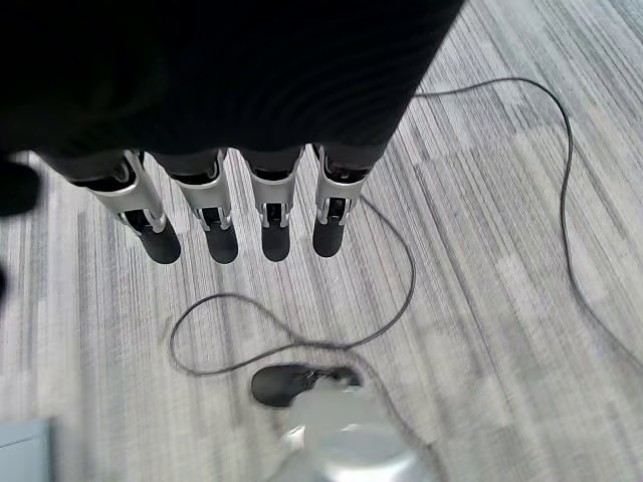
Q: I need to know which is nearer the camera, the spot at (x=43, y=391) or the spot at (x=364, y=126).
A: the spot at (x=364, y=126)
Q: I need to know: is the spot at (x=325, y=191) over 6.4cm from the camera? Write 1 for yes and 0 for no.
A: 1
Q: Depth of the spot at (x=445, y=301) from the viewer?
A: around 59.2cm
Q: Quick one: depth of the spot at (x=427, y=373)?
A: around 56.4cm
Q: How far away does the spot at (x=158, y=429) sit from the point where this was shot?
A: around 55.1cm
